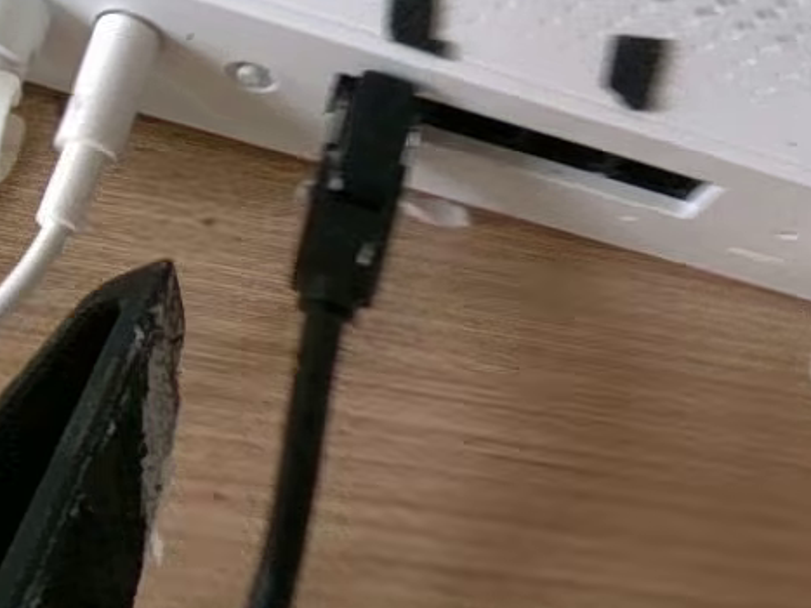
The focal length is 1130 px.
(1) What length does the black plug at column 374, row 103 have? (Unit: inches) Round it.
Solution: 1 in.
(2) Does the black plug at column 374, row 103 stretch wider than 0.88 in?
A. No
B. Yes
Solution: A. No
